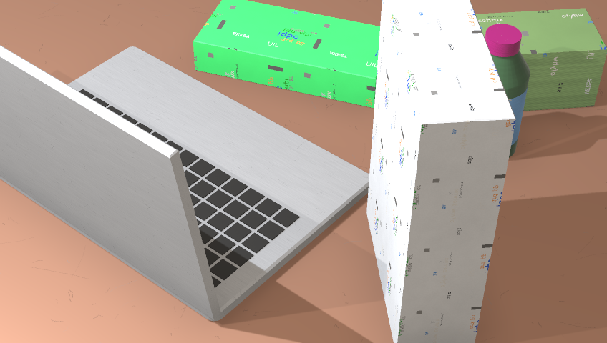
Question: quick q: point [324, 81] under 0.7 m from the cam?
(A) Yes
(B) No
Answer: B

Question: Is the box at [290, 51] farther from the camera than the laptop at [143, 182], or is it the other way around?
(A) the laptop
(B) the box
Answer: B

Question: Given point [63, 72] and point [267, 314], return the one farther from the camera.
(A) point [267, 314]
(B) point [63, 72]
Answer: B

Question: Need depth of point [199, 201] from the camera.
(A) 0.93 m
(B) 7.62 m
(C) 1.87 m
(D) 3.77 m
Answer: A

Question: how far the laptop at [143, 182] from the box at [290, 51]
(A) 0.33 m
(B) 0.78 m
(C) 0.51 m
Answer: A

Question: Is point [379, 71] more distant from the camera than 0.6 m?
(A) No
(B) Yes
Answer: B

